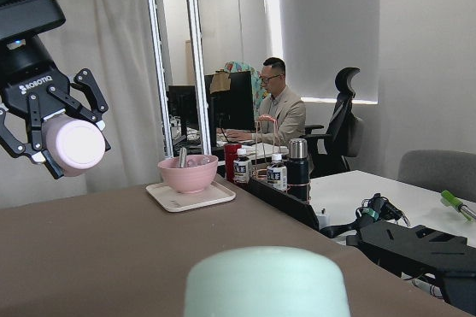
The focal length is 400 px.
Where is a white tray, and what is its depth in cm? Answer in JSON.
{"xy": [174, 201], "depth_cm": 119.7}
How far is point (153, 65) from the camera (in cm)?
192.1
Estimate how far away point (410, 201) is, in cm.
132.5
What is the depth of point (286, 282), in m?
0.11
